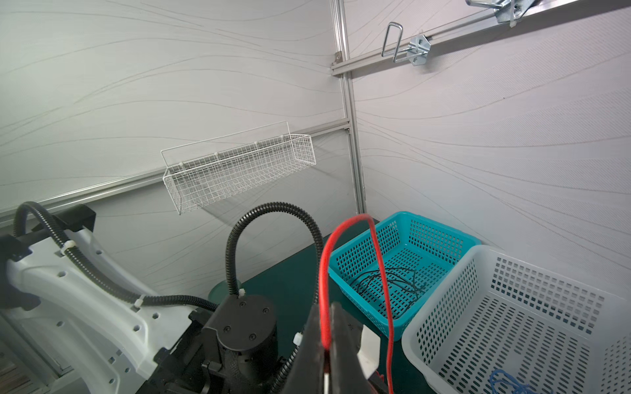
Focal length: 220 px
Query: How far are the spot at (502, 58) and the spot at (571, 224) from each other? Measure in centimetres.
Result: It's about 34 centimetres.
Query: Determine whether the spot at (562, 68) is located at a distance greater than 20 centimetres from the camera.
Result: Yes
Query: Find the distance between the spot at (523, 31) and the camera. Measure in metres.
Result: I'd say 0.40 metres.
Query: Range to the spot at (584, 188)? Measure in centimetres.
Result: Depth: 40 centimetres.
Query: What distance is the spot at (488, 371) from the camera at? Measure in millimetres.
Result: Estimated at 403 millimetres.
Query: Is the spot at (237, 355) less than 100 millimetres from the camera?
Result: No
